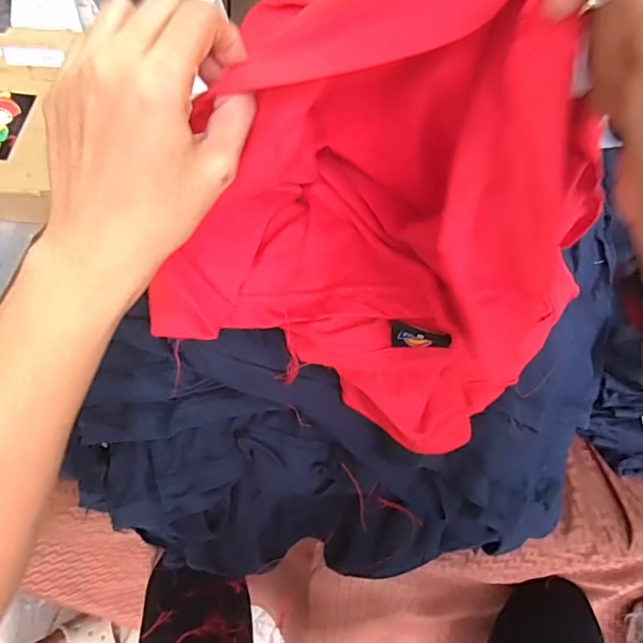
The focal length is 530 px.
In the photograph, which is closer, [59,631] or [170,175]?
[170,175]

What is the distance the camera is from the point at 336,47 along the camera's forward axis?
8.94 inches

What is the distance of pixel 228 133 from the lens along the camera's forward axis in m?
0.256

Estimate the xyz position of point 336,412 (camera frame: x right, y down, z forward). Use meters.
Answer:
(0.011, 0.066, 0.392)

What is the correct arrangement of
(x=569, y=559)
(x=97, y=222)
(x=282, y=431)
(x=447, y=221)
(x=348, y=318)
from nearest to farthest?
1. (x=97, y=222)
2. (x=447, y=221)
3. (x=348, y=318)
4. (x=282, y=431)
5. (x=569, y=559)

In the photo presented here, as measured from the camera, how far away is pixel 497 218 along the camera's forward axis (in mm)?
253

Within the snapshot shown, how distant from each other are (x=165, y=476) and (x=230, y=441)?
0.194ft

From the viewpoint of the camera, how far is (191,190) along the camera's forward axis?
0.808 feet

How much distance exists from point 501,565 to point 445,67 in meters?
0.524

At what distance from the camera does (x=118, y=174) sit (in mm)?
229

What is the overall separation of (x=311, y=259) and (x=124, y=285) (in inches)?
5.98

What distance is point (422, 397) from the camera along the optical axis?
1.177 ft

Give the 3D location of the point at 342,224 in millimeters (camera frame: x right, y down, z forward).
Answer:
(15, -67, 363)

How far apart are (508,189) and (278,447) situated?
251 mm

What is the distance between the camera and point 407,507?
0.442 metres

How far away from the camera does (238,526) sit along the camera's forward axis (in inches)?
17.99

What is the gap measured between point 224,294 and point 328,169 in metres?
0.118

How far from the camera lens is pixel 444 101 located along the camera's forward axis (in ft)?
0.877

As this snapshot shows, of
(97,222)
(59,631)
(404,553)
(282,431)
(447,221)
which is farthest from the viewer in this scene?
(59,631)

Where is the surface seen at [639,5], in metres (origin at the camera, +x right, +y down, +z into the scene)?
(0.106, -0.106, 0.169)

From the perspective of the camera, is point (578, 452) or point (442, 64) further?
point (578, 452)

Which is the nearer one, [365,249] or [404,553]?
[365,249]

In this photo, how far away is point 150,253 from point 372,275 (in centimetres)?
15.8
